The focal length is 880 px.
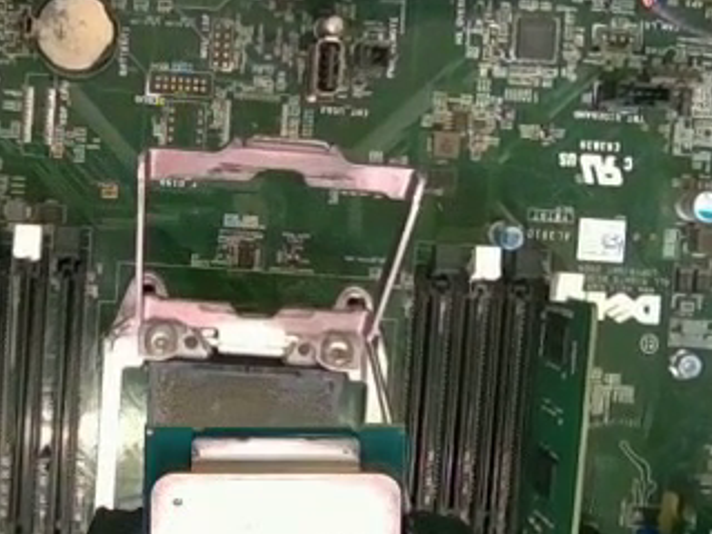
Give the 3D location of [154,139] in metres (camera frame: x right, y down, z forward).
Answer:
(-0.054, -0.034, 0.228)

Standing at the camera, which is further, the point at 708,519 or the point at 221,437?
the point at 708,519

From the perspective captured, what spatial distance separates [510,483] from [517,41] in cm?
12.1

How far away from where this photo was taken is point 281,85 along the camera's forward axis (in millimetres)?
233

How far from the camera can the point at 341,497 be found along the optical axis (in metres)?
0.148

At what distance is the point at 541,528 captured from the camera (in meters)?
0.239

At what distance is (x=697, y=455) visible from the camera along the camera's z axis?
0.264 metres

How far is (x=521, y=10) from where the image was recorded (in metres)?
0.243

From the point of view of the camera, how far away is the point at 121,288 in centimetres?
23.0

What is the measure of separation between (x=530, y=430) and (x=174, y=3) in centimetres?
14.8

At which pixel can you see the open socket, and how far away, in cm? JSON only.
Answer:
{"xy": [250, 388], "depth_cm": 23.5}

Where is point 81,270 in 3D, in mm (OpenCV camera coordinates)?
(-72, 1, 224)

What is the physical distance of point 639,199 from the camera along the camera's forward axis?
25.4 centimetres

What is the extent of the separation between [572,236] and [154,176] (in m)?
0.115

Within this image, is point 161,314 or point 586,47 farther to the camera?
point 586,47

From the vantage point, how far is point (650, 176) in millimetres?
254

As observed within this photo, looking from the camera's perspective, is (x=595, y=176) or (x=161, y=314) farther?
(x=595, y=176)

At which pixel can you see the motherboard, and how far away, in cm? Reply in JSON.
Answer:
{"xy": [584, 107], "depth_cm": 24.9}

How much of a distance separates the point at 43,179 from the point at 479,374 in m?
0.129
